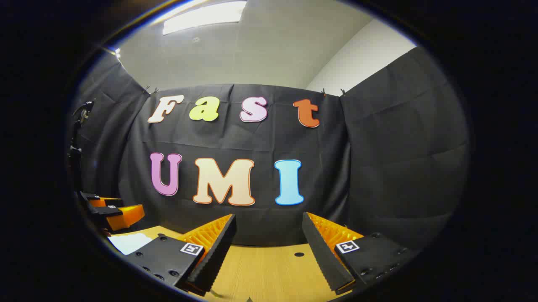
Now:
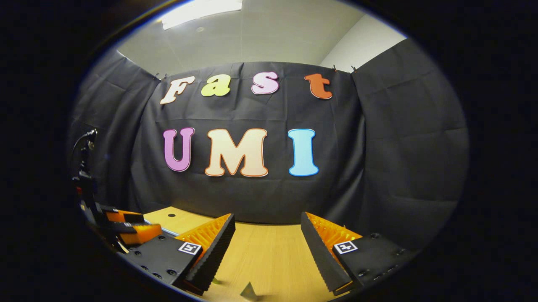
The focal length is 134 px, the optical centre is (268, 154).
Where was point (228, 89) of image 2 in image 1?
[216, 115]
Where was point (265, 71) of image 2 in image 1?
[254, 95]
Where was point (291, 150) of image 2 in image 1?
[277, 181]
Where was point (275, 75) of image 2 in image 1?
[264, 101]
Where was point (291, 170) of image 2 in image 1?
[277, 199]
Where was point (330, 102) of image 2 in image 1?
[317, 130]
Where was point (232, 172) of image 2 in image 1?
[219, 200]
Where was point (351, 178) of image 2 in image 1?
[335, 203]
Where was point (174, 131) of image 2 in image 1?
[161, 155]
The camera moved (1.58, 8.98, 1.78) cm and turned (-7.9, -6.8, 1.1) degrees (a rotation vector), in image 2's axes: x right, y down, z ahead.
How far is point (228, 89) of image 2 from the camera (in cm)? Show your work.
Match in image 1: (216, 115)
Lens distortion: too large to triangulate
Depth ≈ 75.8 cm
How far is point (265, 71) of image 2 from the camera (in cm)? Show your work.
Match in image 1: (254, 95)
Lens distortion: too large to triangulate
Depth ≈ 78.8 cm
